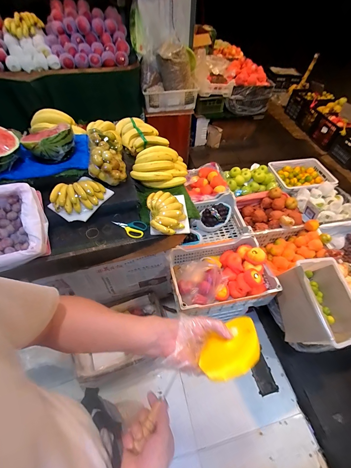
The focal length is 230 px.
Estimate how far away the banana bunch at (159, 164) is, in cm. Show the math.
Edge pixels: (130, 172), (187, 172)
Physical span: about 25.0 cm
Span in pixels = 187 - 130 = 57 px
Distance from the camera = focal length * physical span / span in pixels = 230 * 25.0 / 57 = 100.9 cm
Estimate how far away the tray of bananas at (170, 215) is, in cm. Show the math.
Edge pixels: (168, 192), (168, 235)
Physical span: about 16.8 cm
Span in pixels = 235 - 192 = 43 px
Distance from the camera = focal length * physical span / span in pixels = 230 * 16.8 / 43 = 89.9 cm
